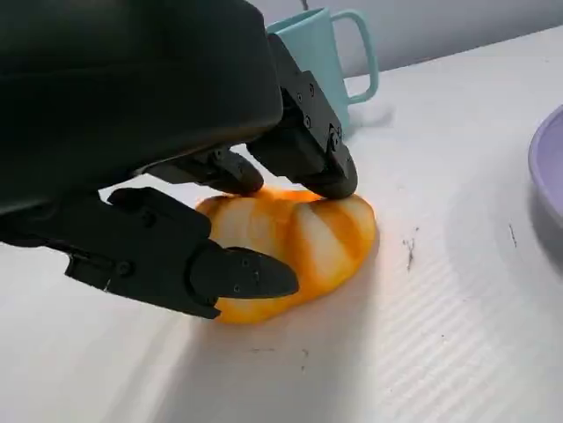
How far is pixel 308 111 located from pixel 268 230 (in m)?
0.053

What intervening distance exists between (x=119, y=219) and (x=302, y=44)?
8.05 inches

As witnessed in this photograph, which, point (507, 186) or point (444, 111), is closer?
point (507, 186)

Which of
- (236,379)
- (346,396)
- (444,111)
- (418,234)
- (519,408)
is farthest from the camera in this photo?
(444,111)

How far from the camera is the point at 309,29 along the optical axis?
9.40 inches

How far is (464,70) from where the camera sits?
0.336 metres

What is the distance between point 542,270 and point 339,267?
81 millimetres

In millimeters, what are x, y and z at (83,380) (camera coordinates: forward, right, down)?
(176, -104, 86)

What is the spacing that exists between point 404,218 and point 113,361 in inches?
6.80

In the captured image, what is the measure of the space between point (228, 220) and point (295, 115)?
0.184 feet

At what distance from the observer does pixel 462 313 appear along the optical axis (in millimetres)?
134

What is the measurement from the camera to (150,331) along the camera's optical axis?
0.615 feet

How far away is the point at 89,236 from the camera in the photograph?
78mm

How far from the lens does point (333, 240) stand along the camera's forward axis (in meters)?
0.155

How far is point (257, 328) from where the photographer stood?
0.164 meters

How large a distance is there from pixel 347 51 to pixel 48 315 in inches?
16.66

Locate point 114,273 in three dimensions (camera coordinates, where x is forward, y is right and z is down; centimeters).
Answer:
(8.4, -4.2, 1.5)

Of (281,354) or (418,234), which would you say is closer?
(281,354)

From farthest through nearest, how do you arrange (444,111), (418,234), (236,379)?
(444,111) → (418,234) → (236,379)

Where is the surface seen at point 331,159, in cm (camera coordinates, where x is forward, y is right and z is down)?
(13.4, 1.7, -2.1)

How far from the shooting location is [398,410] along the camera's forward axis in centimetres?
11.4

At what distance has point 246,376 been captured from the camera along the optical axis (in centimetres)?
14.5

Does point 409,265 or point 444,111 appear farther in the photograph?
point 444,111
